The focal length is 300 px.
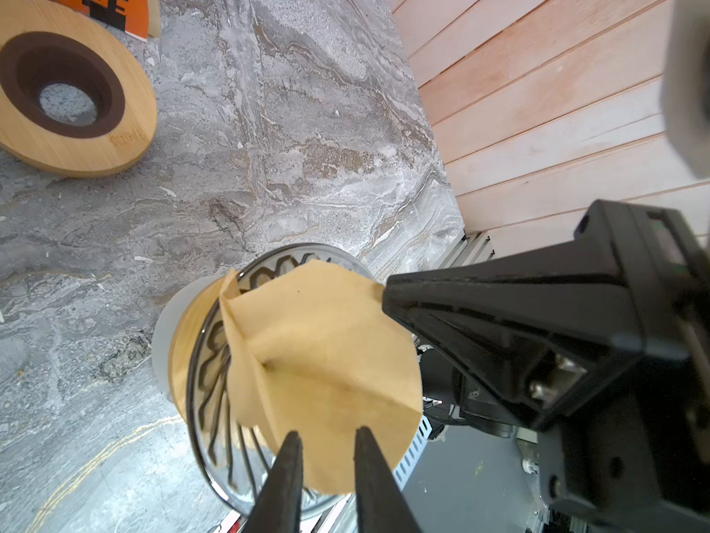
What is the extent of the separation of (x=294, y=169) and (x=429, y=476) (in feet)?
1.392

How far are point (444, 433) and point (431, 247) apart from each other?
265mm

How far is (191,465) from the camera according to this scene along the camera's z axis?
223mm

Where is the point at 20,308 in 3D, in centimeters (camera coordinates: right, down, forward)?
(-20.8, 2.4, 16.6)

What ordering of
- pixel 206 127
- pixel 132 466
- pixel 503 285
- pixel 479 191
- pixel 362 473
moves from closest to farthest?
pixel 362 473
pixel 503 285
pixel 132 466
pixel 206 127
pixel 479 191

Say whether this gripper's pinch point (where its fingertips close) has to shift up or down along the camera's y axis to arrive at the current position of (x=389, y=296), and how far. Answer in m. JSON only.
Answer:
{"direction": "up", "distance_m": 0.040}

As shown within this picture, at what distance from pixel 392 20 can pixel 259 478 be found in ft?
1.833

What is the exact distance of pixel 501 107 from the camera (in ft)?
1.672

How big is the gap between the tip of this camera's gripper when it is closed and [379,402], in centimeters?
4.1

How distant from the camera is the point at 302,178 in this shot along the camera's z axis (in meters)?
0.324

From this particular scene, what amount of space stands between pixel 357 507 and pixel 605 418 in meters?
0.087

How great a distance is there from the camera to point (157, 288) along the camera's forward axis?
219 mm

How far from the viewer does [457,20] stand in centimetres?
48.5

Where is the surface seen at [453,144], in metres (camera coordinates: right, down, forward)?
(0.179, -0.211, 0.577)

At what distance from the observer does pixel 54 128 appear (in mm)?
167

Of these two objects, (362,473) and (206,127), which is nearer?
(362,473)

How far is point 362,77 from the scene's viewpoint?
40.6 cm

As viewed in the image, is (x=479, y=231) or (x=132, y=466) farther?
(x=479, y=231)

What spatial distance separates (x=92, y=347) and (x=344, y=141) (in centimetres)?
31.6

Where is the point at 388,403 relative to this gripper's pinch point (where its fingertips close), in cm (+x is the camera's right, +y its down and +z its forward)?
(2.4, 0.2, 3.7)

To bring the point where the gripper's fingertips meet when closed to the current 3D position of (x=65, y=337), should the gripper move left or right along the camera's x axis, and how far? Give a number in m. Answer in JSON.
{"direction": "left", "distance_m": 0.182}

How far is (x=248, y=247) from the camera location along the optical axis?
273 mm

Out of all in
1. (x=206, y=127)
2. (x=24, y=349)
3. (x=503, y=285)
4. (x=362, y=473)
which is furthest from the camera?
(x=206, y=127)

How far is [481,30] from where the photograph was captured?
0.476 metres

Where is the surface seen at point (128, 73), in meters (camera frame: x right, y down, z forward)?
(-0.158, -0.125, 0.196)

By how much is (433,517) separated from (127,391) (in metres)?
0.431

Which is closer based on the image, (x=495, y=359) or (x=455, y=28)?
(x=495, y=359)
